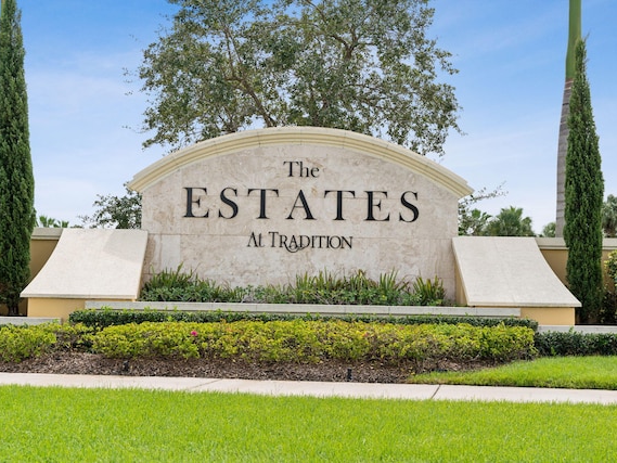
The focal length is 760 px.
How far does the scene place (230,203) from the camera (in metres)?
16.9

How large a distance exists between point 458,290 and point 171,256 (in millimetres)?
6369

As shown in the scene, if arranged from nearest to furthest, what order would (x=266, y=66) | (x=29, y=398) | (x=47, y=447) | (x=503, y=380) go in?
(x=47, y=447) → (x=29, y=398) → (x=503, y=380) → (x=266, y=66)

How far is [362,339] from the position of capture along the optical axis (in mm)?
10859

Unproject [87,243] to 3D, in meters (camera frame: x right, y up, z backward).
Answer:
(-4.86, -0.26, -16.64)

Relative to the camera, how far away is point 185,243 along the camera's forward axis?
16.9 metres

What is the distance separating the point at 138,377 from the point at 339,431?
4489mm

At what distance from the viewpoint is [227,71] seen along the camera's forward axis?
83.3 feet

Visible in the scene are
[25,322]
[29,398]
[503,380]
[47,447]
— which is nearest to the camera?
[47,447]

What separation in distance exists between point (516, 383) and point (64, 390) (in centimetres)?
569

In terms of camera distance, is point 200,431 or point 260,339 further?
point 260,339

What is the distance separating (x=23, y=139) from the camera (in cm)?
1713

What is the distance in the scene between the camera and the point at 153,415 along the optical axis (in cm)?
715

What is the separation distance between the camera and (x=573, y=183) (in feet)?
55.8

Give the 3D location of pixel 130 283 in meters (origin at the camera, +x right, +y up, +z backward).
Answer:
(-3.61, -1.06, -15.38)

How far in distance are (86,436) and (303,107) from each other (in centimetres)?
1951

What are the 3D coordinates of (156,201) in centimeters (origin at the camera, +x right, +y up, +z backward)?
(-340, 68, -1697)

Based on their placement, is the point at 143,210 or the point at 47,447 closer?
the point at 47,447

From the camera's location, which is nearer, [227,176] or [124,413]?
[124,413]

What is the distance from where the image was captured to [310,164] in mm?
17000

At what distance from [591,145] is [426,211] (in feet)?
13.3

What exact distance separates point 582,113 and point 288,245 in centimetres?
737

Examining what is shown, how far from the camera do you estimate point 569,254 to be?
1686cm
